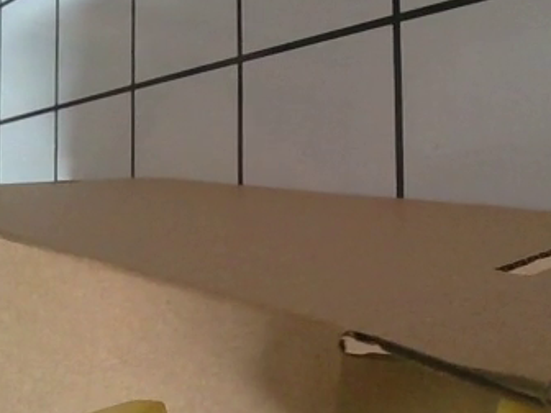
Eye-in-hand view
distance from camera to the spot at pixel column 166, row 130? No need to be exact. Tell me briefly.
The z-distance from the camera to the spot at pixel column 166, row 130 is 0.39m.
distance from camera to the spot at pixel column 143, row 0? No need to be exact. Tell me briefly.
The z-distance from the camera to the spot at pixel column 143, row 0 is 0.41m.
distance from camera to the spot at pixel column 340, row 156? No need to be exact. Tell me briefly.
The z-distance from the camera to the spot at pixel column 340, row 156 is 0.29m.
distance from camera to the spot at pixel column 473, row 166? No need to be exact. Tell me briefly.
The z-distance from the camera to the spot at pixel column 473, row 166 is 0.25m.
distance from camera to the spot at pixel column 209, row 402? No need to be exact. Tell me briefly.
The z-distance from the camera to the spot at pixel column 209, row 402 is 0.12m.
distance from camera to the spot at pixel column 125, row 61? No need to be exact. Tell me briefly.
The z-distance from the camera to the spot at pixel column 125, row 61 is 0.42m.
